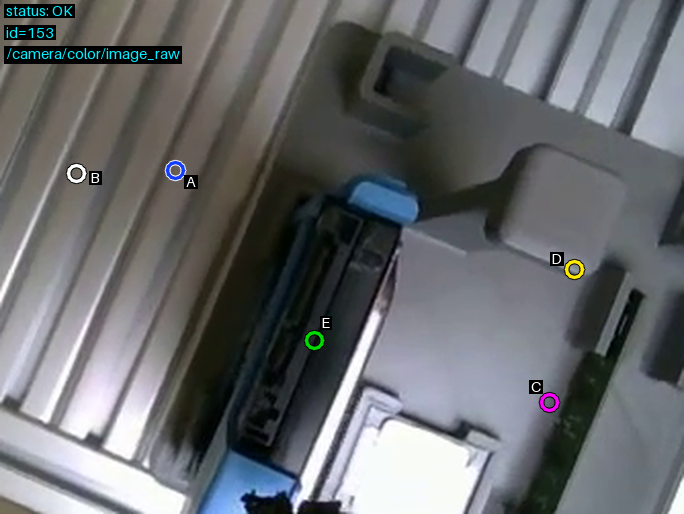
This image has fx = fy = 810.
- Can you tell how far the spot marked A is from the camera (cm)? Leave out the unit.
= 35
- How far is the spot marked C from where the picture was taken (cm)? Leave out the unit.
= 36
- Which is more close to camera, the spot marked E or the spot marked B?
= spot marked E
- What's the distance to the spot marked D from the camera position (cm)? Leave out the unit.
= 22
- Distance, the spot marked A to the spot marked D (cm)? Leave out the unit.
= 19
